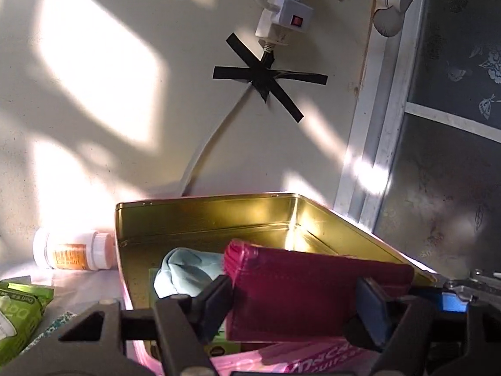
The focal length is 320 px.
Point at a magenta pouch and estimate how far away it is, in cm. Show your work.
Pixel: (314, 297)
Endpoints: (308, 340), (321, 254)
Span in pixels = √((321 - 308)² + (340 - 254)²) = 87 px
True span ≈ 4.1 cm
Depth = focal length · true span / span in pixels = 320 · 4.1 / 87 = 15.1 cm
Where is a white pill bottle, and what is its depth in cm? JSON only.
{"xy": [71, 251], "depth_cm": 32.2}
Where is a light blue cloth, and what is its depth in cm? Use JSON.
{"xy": [184, 271], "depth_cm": 26.8}
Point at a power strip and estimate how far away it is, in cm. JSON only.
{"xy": [284, 1], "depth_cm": 37.6}
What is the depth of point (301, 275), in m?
0.141
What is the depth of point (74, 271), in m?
0.336
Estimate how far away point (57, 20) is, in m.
0.255
